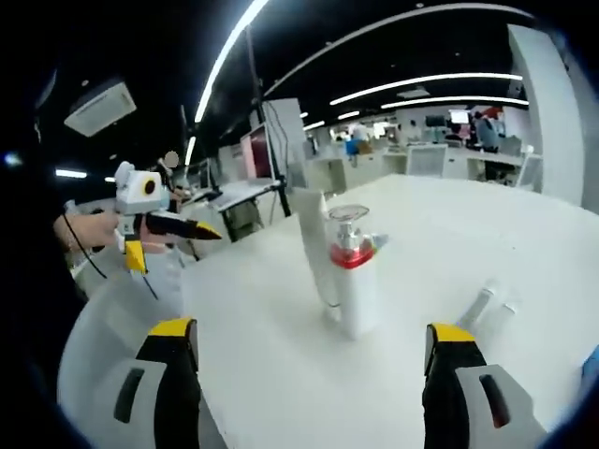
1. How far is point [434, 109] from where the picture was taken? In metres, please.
4.2
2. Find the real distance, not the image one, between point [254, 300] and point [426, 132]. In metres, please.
6.2
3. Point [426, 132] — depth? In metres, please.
4.5
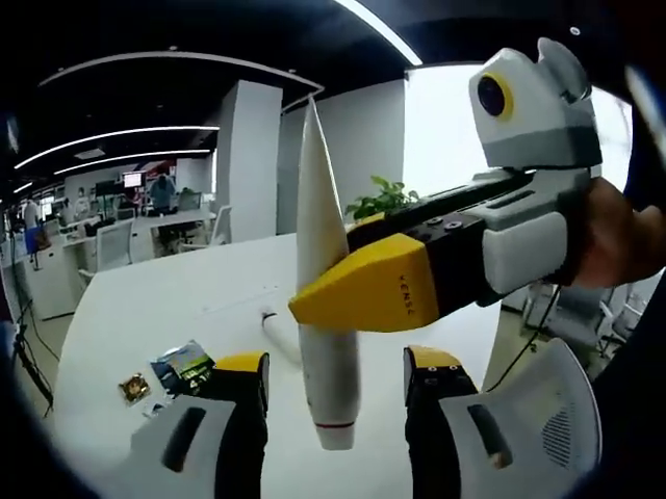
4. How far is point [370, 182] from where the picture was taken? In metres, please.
2.7
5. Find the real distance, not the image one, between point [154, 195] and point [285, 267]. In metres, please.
4.0
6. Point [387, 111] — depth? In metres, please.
2.4
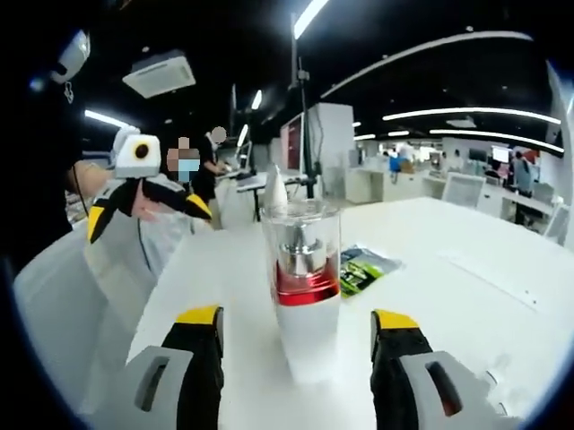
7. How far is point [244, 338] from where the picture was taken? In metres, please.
0.2
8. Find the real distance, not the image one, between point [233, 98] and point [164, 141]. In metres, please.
4.2
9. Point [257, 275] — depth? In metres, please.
0.3
